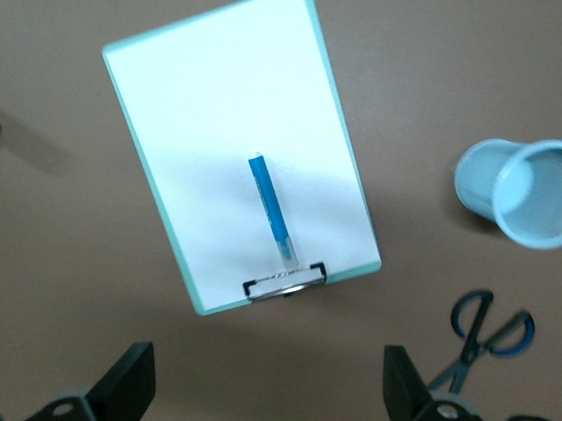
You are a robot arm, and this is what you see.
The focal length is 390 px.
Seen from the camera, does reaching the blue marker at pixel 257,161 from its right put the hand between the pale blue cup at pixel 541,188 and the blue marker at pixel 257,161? yes
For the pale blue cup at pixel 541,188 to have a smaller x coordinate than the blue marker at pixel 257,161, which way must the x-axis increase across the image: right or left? left
